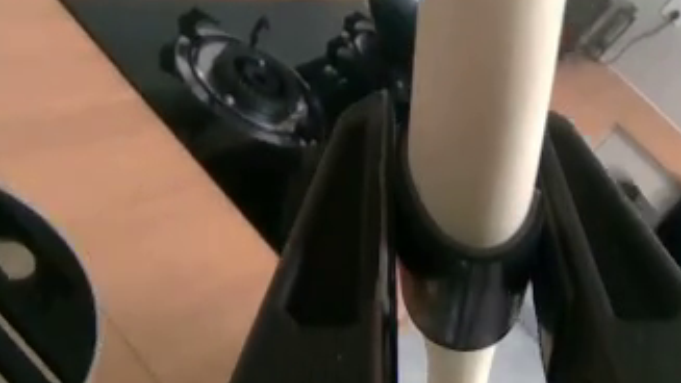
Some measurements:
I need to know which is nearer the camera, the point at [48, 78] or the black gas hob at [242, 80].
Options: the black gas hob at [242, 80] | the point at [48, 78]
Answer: the point at [48, 78]
